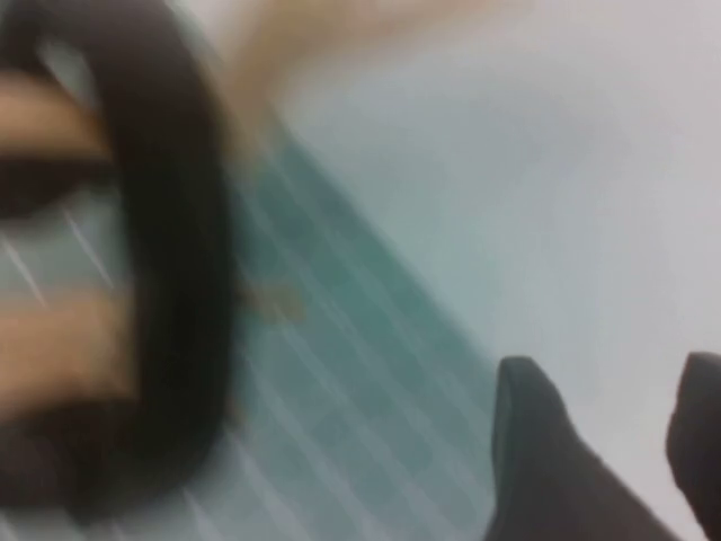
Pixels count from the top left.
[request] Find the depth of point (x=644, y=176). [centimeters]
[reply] The range from the camera to point (x=644, y=176) is 37.6 cm.
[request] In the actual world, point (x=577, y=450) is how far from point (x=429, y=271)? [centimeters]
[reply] The distance from point (x=577, y=450) to point (x=429, y=271) is 36.2 cm.
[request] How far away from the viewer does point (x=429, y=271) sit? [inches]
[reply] Looking through the camera, point (x=429, y=271) is about 17.5 in away.
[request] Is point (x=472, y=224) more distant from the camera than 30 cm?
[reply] Yes.
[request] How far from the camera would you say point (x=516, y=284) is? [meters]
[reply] Looking through the camera, point (x=516, y=284) is about 0.438 m away.
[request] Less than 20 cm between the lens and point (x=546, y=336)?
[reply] No.
